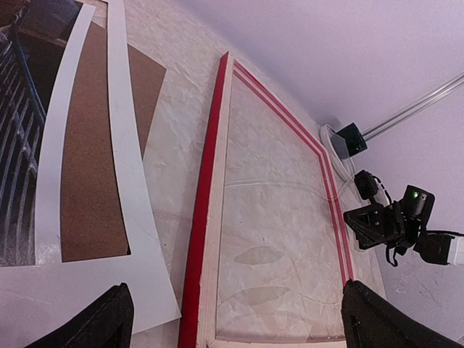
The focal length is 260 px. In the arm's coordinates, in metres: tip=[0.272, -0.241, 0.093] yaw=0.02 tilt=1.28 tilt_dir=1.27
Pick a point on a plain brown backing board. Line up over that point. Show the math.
Plain brown backing board: at (92, 222)
Going straight down, the gripper lands at: (141, 313)
Offset right in the picture ≈ -0.044 m
Offset up in the picture ≈ 0.048 m
Picture right, in the arm's axes = (cos(yaw), sin(yaw)) = (cos(0.02), sin(0.02)) = (1.000, 0.020)
Picture up, in the arm's axes = (-sin(yaw), cos(yaw)) = (-0.020, 1.000)
Move = offset right × picture right + offset up × picture up = -0.044 × (1.000, 0.020) + 0.048 × (-0.020, 1.000) = (-0.045, 0.047) m
New position = tip + move = (0.272, -0.241) + (-0.045, 0.047) = (0.227, -0.194) m
Distance to move = √((-0.045)² + 0.047²) = 0.065 m
Lined up to begin with (within 0.02 m)? 0.065 ≥ 0.02, so no
